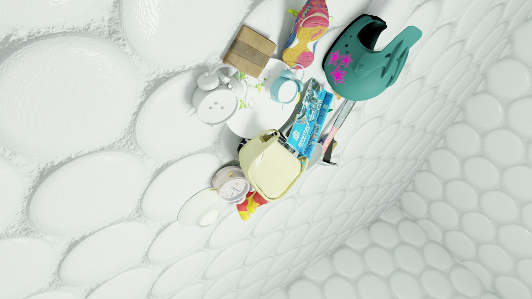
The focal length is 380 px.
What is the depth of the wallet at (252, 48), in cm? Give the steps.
Edges: (260, 34), (239, 71)
Actual size ≈ 10.1 cm
Apparent size = √((260 - 239)² + (71 - 34)²) = 43 px
Depth = focal length · actual size / apparent size = 380 · 10.1 / 43 = 89.3 cm
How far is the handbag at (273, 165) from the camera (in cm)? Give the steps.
Edges: (246, 142), (292, 186)
Actual size ≈ 18.7 cm
Apparent size = √((292 - 246)² + (186 - 142)²) = 64 px
Depth = focal length · actual size / apparent size = 380 · 18.7 / 64 = 111.0 cm
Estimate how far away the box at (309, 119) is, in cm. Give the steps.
Edges: (323, 88), (297, 157)
Actual size ≈ 23.5 cm
Apparent size = √((323 - 297)² + (157 - 88)²) = 74 px
Depth = focal length · actual size / apparent size = 380 · 23.5 / 74 = 120.7 cm
